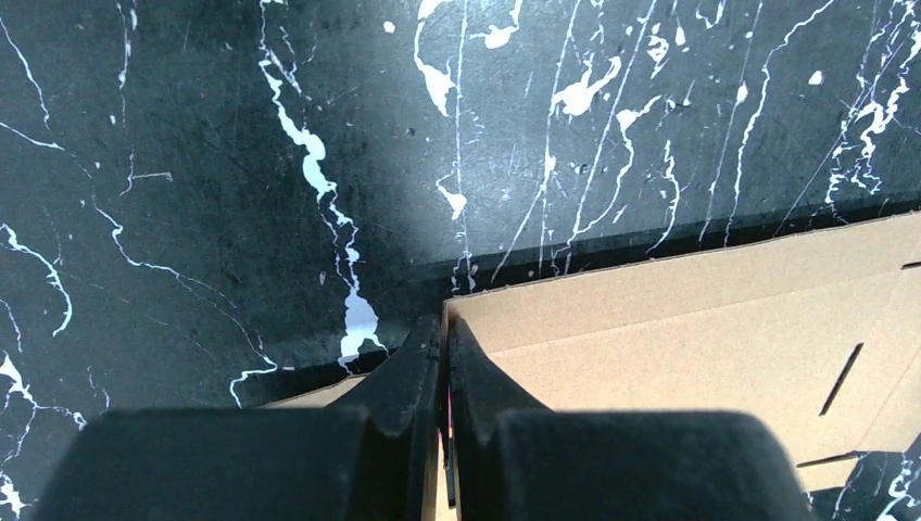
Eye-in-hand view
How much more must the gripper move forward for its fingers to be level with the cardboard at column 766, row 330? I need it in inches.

Approx. 1.0 in.

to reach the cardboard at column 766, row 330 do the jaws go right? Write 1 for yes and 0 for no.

1

